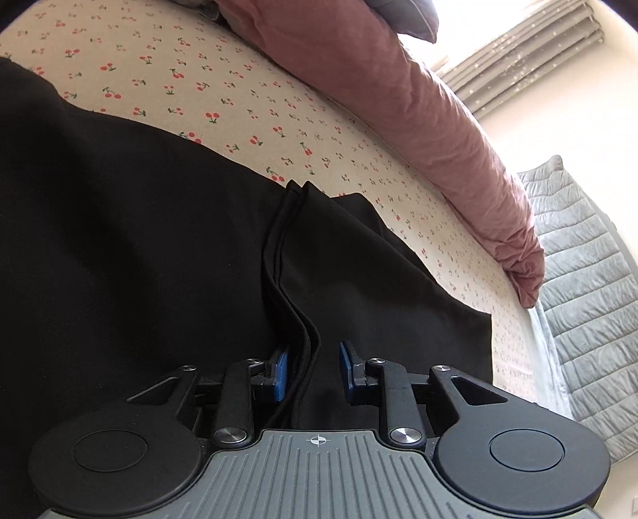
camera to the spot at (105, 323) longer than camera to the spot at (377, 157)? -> No.
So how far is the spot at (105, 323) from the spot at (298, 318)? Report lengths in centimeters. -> About 9.6 cm.
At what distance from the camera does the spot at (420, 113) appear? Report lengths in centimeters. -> About 42.8 cm.
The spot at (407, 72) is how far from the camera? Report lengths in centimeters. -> About 38.3 cm.
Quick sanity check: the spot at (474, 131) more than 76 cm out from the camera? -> No.
